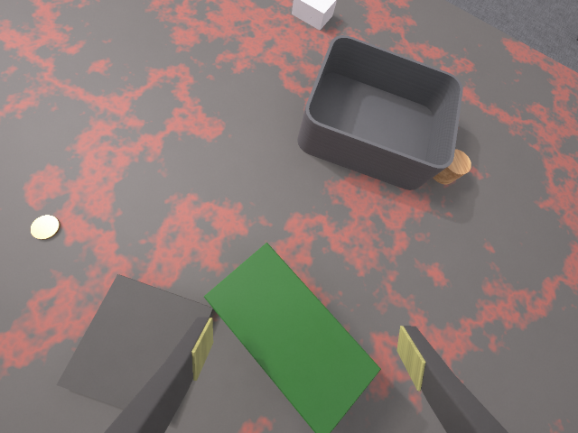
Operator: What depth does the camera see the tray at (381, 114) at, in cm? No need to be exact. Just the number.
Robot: 28
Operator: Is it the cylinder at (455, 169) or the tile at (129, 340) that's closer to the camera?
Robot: tile
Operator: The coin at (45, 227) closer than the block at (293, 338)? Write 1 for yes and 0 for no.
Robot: 0
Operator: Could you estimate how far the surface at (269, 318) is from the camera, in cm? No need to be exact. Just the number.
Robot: 15
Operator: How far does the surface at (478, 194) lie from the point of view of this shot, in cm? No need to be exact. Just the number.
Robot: 26
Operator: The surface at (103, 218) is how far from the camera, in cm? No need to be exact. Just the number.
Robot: 21
